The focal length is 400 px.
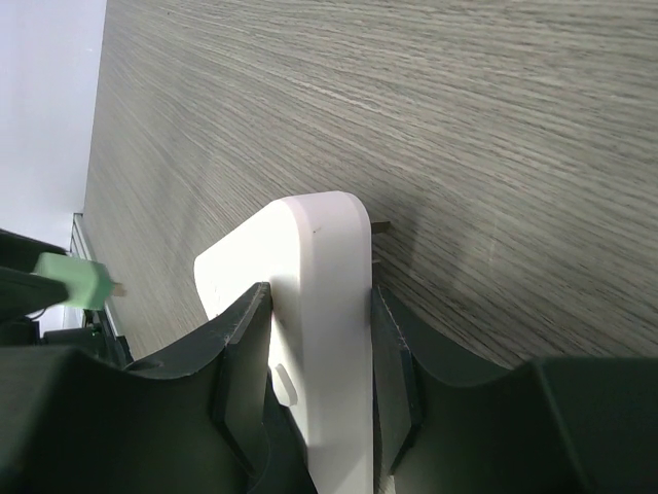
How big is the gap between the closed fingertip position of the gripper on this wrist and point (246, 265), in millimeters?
39

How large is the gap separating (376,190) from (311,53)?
8.7cm

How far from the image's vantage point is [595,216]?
0.109 m

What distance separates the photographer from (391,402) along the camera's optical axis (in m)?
0.090

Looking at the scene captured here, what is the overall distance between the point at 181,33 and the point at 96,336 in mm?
378

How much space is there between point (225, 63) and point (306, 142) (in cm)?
11.7

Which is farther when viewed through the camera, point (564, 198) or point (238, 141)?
point (238, 141)

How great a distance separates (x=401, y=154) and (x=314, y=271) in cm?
6.3

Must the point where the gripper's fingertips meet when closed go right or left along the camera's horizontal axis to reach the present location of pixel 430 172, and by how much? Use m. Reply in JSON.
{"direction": "right", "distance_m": 0.040}

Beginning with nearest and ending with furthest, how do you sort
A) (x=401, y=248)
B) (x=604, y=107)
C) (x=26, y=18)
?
(x=604, y=107)
(x=401, y=248)
(x=26, y=18)

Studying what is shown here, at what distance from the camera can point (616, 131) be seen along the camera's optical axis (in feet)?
0.345

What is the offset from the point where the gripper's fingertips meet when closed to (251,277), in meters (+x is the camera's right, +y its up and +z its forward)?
(-0.030, 0.005, 0.015)

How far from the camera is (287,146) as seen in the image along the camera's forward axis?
0.719ft

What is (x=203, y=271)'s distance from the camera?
0.228 m

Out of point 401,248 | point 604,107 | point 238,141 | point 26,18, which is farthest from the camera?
point 26,18

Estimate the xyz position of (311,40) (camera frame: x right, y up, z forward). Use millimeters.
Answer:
(-10, 105, 204)

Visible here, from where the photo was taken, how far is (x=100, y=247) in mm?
562

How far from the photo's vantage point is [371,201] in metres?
0.172

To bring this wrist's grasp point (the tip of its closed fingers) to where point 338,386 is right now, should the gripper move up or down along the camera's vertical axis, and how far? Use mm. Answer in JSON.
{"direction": "down", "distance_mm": 31}

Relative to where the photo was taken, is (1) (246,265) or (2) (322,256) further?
(1) (246,265)

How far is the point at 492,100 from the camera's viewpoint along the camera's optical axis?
0.429ft

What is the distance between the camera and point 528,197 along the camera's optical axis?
4.81 inches

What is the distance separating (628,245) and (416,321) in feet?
0.191

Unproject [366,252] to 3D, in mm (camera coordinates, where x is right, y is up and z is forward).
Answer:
(12, -2, 137)

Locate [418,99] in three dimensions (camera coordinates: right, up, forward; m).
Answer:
(0.034, 0.056, 0.153)

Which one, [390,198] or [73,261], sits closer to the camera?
[390,198]

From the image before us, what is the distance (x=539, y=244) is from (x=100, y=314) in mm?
558
